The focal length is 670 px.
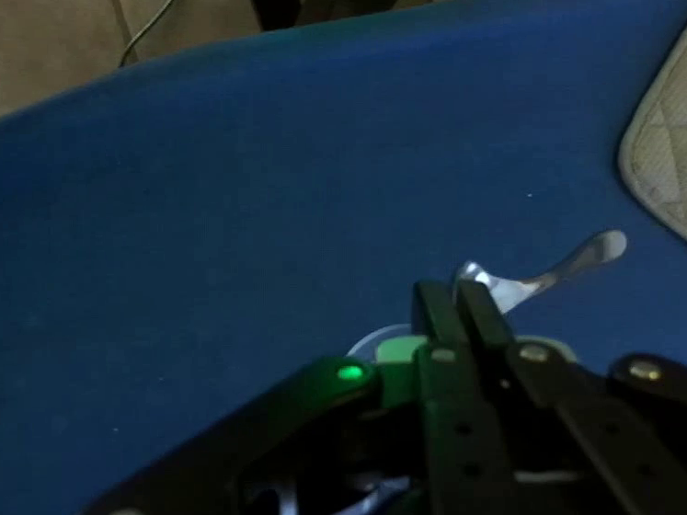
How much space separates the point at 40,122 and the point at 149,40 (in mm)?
938

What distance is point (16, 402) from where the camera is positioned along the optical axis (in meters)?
0.37

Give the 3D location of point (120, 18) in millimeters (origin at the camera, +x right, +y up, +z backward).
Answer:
(-415, 446, -1241)

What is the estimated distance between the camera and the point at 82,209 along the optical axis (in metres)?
0.38

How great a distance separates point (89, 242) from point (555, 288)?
295 millimetres

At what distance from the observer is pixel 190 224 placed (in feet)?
1.29

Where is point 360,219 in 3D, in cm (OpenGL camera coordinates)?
(1.0, 2.4, -42.1)

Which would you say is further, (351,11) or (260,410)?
(351,11)

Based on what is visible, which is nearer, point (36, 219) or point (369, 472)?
point (369, 472)

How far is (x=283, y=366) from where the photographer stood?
15.81 inches

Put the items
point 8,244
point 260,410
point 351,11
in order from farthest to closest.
point 351,11 → point 8,244 → point 260,410

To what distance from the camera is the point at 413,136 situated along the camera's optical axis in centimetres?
43.5

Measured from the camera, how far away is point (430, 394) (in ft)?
0.36

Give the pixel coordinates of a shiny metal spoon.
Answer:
[556,275]

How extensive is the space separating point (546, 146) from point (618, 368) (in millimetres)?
360

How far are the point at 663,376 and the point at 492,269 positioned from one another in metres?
0.32

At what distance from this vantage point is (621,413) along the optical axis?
0.338 feet

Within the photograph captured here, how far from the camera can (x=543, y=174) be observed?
457mm
